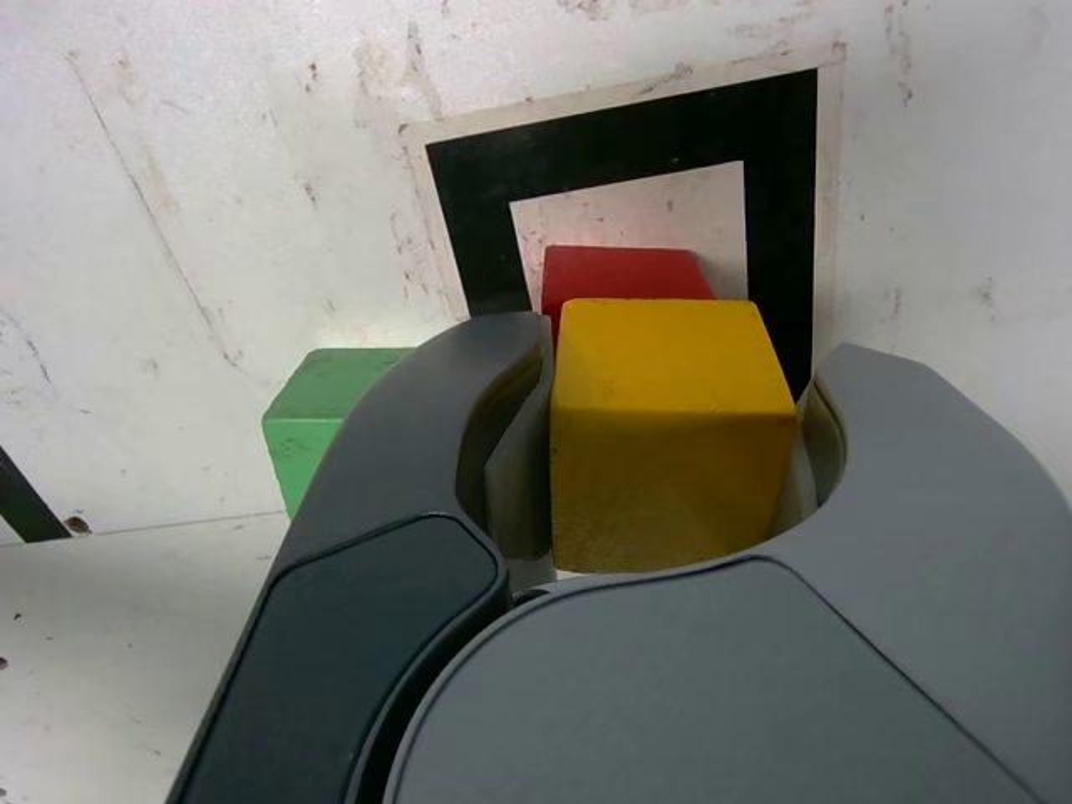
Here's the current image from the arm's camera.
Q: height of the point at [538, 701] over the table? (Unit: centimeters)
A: 14.5
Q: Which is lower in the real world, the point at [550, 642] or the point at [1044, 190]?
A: point at [1044, 190]
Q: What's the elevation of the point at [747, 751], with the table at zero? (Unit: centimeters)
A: 14.9
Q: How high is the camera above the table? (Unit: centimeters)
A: 17.8
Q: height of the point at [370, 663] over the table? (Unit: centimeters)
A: 13.9
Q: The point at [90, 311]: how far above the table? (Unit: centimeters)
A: 0.0
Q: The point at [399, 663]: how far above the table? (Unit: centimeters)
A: 13.9
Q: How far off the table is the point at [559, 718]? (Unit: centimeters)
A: 14.6
